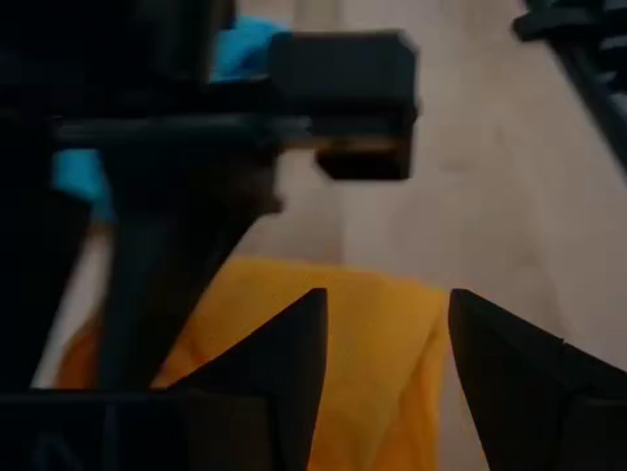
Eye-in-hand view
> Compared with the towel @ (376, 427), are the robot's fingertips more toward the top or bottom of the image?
top
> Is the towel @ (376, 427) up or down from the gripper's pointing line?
down
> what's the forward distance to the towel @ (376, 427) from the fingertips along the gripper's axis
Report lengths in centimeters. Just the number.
2
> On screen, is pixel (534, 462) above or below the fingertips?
below
